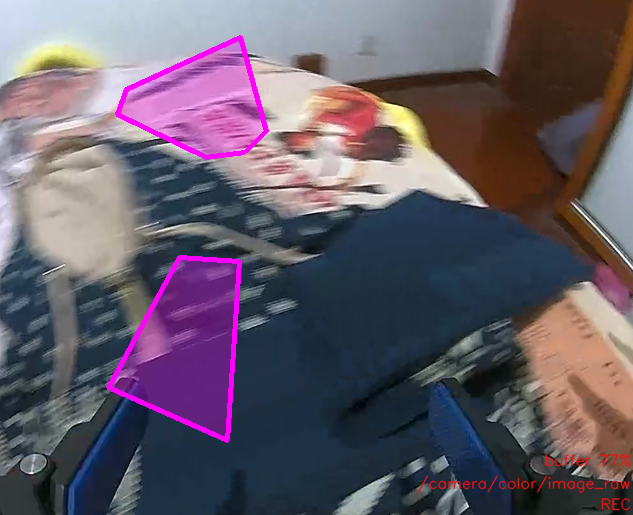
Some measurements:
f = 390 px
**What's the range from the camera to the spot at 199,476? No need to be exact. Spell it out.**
eight inches

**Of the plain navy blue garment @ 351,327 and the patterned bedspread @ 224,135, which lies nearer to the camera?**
the plain navy blue garment

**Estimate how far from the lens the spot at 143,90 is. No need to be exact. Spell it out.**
twenty-one inches

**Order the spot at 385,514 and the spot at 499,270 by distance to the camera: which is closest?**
the spot at 385,514

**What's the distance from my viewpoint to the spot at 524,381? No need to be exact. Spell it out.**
nine inches

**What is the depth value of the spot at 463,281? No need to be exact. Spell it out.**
ten inches

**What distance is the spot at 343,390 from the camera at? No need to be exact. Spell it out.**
ten inches

